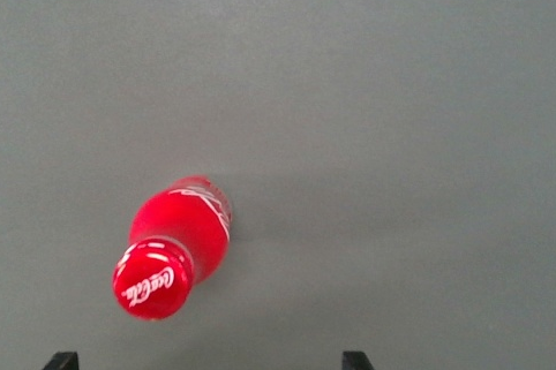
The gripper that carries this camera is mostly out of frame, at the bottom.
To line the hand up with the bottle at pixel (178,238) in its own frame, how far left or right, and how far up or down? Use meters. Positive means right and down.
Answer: [-0.013, -0.037]
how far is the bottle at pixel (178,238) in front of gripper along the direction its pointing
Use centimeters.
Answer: 3.1
